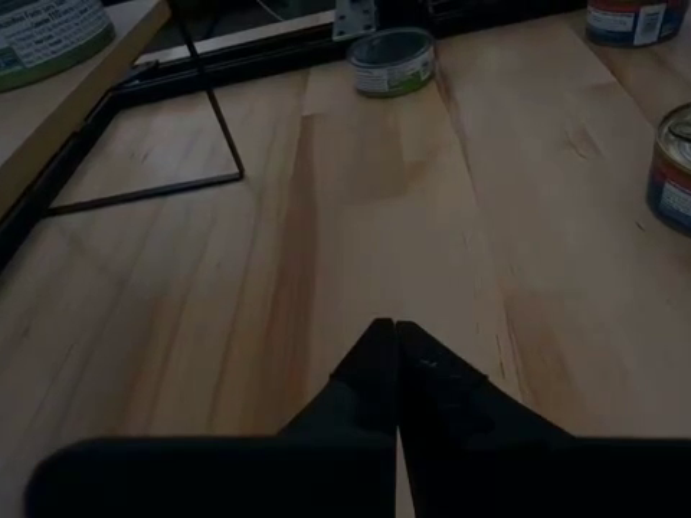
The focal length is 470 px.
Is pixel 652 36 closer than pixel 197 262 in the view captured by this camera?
No

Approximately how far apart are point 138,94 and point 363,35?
282 mm

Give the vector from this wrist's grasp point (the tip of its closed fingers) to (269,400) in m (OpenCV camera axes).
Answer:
(-0.053, 0.054, 0.137)

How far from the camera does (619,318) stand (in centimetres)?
23.0

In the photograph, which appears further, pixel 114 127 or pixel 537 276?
pixel 114 127

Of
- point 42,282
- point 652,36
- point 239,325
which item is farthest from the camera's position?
point 652,36

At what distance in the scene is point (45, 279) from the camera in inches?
14.53

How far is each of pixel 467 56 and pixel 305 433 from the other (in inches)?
19.28

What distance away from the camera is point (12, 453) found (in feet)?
0.854

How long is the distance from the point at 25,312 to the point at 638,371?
395mm

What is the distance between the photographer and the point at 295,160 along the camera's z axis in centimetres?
40.6

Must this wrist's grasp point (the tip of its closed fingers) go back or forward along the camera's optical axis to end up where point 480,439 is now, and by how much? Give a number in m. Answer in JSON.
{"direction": "back", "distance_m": 0.052}

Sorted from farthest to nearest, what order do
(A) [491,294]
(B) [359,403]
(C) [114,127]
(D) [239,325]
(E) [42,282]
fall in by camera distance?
(C) [114,127] → (E) [42,282] → (D) [239,325] → (A) [491,294] → (B) [359,403]

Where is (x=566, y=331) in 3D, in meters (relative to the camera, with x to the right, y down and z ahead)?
(0.113, 0.037, 0.233)

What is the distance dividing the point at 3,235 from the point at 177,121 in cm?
20.6

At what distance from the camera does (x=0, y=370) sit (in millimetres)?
309

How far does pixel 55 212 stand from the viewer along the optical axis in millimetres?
436

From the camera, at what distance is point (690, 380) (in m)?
0.201

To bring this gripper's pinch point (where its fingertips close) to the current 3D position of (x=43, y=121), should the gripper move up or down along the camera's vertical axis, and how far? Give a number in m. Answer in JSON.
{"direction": "up", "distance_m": 0.078}

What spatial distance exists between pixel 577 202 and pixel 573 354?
115 millimetres

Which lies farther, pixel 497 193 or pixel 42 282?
pixel 42 282

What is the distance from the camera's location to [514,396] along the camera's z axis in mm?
216

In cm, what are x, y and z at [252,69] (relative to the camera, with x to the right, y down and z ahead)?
(-10.8, -22.2, 55.0)

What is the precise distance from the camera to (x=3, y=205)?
0.174 metres

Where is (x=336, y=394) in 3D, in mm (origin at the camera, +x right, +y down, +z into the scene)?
(-1, 20, 69)

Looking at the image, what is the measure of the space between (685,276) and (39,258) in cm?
46.0

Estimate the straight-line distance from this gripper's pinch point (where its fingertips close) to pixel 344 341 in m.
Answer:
0.155
